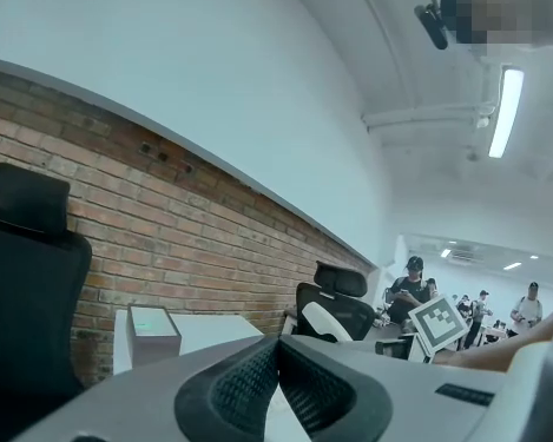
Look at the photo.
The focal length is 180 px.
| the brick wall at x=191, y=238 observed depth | 75.1 centimeters |
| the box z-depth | 34.5 centimeters |
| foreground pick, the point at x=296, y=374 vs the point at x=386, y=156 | the point at x=296, y=374 |
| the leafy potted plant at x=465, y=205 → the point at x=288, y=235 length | leafy potted plant not found |
